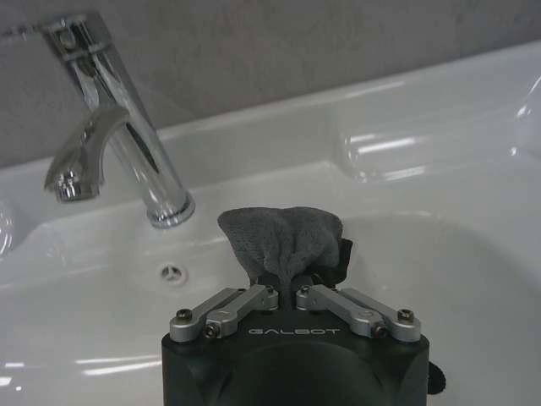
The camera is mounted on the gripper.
the surface at (453, 79) observed depth (mm): 311
the surface at (225, 132) observed depth (mm): 337
the surface at (385, 200) depth value (mm): 295
